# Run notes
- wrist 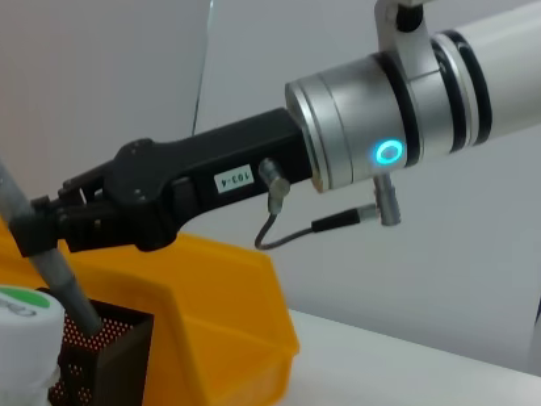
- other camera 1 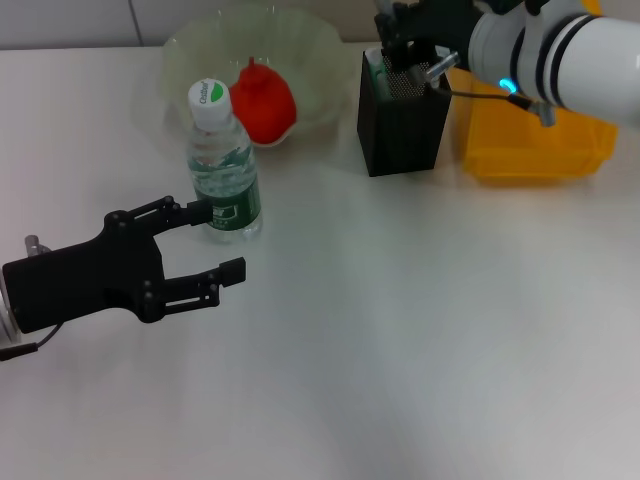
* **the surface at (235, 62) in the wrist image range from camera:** 92 cm.
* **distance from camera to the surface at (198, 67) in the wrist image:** 92 cm.
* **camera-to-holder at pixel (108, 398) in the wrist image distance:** 39 cm.
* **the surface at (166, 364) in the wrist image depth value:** 46 cm.
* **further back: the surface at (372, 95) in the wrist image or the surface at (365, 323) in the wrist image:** The surface at (365, 323) in the wrist image.
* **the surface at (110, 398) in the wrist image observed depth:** 39 cm.
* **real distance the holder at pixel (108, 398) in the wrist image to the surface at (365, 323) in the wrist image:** 55 cm.
